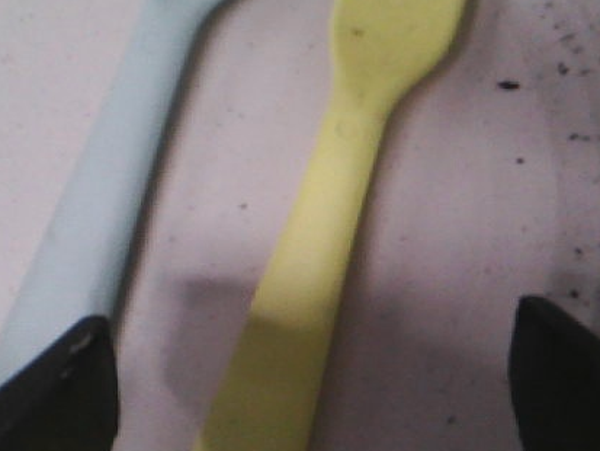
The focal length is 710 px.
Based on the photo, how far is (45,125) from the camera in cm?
15.1

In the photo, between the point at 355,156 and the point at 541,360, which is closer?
the point at 541,360

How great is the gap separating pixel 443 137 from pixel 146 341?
2.84 inches

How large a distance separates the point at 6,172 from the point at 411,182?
0.085m

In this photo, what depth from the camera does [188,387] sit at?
0.476ft

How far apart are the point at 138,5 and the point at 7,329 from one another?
0.071 metres

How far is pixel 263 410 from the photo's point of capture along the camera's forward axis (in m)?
0.136

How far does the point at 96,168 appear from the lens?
143 millimetres

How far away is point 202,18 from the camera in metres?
0.145

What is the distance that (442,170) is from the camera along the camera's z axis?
0.141 m

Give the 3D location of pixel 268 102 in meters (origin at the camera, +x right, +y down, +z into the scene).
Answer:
(-0.007, -0.025, 0.145)

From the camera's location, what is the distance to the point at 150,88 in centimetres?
14.3

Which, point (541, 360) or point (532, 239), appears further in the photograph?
point (532, 239)

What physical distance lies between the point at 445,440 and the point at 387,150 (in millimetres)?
56

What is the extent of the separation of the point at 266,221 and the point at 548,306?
0.187 feet

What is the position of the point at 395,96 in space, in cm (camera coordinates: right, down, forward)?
(1.9, -2.5, 13.8)

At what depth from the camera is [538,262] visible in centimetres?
13.8

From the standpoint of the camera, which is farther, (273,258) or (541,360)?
(273,258)

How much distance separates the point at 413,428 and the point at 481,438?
0.042 feet

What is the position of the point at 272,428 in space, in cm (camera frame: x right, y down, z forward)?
(-0.5, 3.7, 13.6)

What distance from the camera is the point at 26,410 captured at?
8.6 cm
